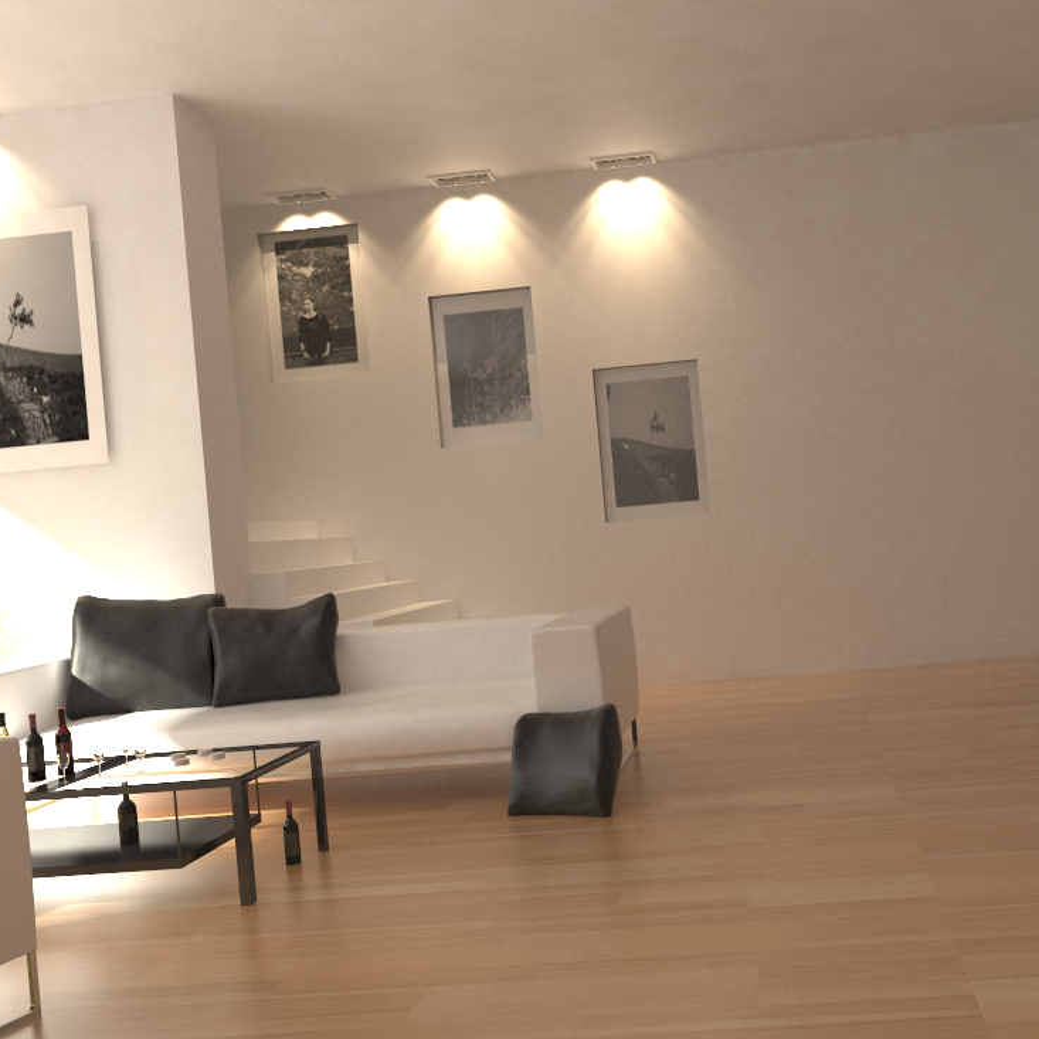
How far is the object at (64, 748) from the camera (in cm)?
461.4
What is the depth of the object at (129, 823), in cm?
455.7
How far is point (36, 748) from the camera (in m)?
4.497
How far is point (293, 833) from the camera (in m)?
4.694
